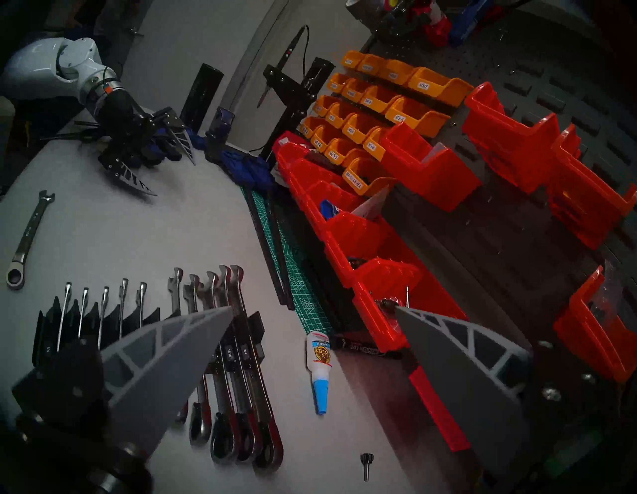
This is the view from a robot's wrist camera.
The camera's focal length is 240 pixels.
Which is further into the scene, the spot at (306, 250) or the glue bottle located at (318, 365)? the spot at (306, 250)
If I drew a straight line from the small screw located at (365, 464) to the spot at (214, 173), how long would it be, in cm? 62.4 cm
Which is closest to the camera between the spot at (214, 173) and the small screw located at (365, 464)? the small screw located at (365, 464)
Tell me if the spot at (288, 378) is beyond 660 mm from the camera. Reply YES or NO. NO
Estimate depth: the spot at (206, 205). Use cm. 45.8 cm
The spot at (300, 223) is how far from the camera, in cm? 63.4 cm
